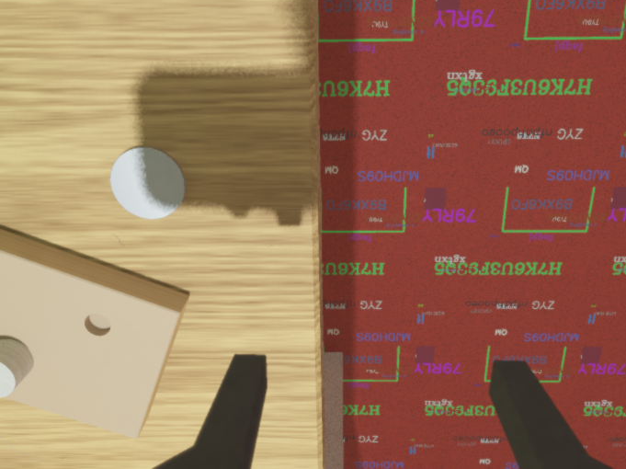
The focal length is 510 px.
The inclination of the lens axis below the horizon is 68°.
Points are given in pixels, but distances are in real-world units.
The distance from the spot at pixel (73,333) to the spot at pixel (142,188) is 56 mm.
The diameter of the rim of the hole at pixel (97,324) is 9 mm.
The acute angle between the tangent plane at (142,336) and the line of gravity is 90°.
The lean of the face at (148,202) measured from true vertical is 90°.
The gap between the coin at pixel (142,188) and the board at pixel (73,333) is 23 mm.
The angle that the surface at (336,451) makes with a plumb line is 0°.
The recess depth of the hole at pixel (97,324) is 4 mm.
